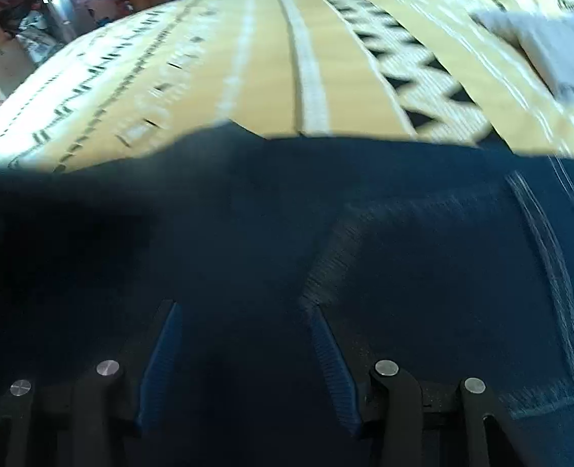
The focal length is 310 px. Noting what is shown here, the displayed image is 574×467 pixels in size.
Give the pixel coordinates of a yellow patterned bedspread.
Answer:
[273,58]

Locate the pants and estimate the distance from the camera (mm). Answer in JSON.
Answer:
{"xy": [425, 256], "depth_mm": 146}

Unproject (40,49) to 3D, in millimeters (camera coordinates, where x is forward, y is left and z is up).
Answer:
(1229, 1491, 1166)

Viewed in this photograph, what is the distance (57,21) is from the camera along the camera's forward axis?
133.5cm

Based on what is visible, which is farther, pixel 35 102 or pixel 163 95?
pixel 35 102

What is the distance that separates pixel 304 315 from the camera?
14.3cm

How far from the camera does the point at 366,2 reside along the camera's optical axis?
1.314 ft

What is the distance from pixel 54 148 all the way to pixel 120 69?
0.601ft

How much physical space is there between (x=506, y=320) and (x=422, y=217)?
0.072 m

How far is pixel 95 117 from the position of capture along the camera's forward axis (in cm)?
31.8

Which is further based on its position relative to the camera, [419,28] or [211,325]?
[419,28]

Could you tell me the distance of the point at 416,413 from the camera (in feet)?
0.196

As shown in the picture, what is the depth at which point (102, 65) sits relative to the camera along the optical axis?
43.8cm

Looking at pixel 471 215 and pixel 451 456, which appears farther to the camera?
pixel 471 215

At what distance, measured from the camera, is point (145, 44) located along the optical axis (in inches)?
17.61

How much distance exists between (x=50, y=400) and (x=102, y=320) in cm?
11.0

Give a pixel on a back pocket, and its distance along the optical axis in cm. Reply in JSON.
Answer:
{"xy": [475, 292], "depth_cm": 12.8}

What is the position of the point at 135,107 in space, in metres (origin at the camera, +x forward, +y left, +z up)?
(0.310, 0.172, 0.148)

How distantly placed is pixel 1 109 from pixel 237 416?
919 mm

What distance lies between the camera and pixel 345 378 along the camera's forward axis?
0.076 m
